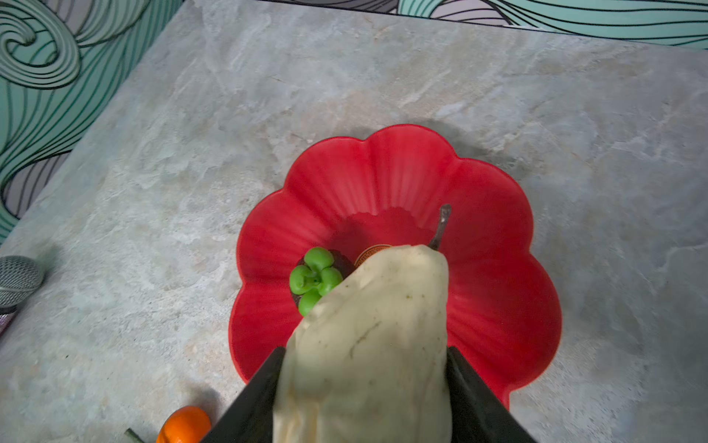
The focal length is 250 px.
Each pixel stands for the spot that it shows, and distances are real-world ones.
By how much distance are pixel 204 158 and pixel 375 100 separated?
0.793 ft

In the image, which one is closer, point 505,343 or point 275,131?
point 505,343

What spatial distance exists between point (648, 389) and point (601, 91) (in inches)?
10.12

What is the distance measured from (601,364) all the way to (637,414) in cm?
3.3

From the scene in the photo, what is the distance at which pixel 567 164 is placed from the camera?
0.796 ft

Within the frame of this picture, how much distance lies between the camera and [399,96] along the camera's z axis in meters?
0.31

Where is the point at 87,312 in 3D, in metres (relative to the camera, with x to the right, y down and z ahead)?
(-0.331, 0.105, 0.296)

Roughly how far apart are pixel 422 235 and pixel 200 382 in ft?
0.85

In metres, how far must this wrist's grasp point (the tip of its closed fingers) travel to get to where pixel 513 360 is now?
0.13

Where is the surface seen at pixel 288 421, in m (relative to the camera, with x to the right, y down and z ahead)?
(-0.021, 0.052, 0.068)

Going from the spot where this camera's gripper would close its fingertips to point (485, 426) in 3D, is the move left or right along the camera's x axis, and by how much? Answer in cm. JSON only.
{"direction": "right", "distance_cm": 3.2}

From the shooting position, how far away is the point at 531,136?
0.26m

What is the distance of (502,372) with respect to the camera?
16.5 cm

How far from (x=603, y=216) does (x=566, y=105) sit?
11.7cm

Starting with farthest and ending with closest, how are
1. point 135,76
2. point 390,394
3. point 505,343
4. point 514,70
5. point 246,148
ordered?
point 135,76
point 246,148
point 514,70
point 505,343
point 390,394

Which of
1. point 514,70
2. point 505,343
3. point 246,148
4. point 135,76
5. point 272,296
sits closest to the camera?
point 505,343

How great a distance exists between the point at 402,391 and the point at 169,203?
1.229 ft

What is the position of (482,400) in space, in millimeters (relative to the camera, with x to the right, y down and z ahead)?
(32, 47, 68)

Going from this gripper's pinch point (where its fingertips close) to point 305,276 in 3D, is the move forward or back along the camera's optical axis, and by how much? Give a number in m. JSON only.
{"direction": "forward", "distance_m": 0.097}

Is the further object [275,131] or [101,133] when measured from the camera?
[101,133]

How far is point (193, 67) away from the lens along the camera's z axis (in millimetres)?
405

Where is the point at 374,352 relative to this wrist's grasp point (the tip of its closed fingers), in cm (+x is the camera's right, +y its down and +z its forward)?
(0.4, -1.4, -2.2)

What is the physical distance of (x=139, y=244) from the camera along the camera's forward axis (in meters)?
0.31

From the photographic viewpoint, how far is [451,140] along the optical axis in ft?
0.90

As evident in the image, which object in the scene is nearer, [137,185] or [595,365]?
[595,365]

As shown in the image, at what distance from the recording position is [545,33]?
29.7cm

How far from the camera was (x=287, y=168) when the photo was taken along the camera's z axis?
0.30 metres
